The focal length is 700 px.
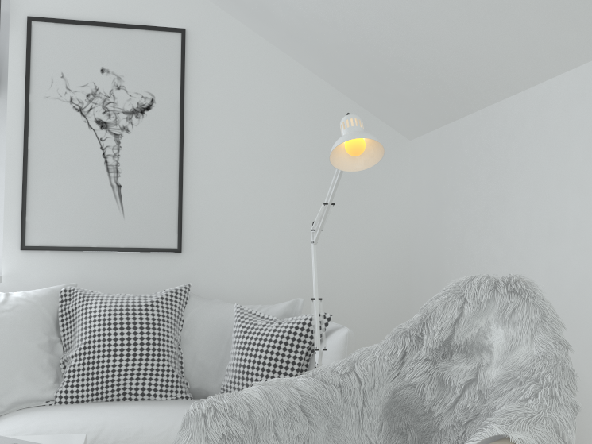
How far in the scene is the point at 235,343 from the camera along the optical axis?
262 centimetres

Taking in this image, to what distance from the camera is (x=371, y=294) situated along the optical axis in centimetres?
352

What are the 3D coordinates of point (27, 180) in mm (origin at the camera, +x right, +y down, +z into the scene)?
(-1218, -187, 3169)

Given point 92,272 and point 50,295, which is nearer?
point 50,295

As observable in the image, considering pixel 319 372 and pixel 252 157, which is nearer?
pixel 319 372

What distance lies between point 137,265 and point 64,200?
45 centimetres

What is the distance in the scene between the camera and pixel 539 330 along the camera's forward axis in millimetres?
1565

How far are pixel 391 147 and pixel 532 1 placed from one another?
5.01 ft

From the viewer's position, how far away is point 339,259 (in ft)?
11.5

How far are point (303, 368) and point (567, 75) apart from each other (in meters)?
1.33

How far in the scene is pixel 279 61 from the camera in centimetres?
348

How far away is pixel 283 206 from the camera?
11.3 feet

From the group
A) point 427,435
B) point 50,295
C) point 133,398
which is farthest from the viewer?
point 50,295

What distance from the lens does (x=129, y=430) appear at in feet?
7.50

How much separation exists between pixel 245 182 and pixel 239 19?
2.59 ft

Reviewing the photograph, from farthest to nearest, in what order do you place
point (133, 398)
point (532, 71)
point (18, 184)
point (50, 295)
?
1. point (18, 184)
2. point (50, 295)
3. point (133, 398)
4. point (532, 71)

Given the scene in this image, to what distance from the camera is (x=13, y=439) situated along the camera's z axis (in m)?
1.72

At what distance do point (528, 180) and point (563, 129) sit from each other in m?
0.26

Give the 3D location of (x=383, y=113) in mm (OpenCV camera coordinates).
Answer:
(429, -535, 3480)

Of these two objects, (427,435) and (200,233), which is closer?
(427,435)

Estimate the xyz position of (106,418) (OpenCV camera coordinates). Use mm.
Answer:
(-638, 662, 2356)

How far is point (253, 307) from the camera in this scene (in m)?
2.90

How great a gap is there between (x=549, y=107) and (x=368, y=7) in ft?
2.48
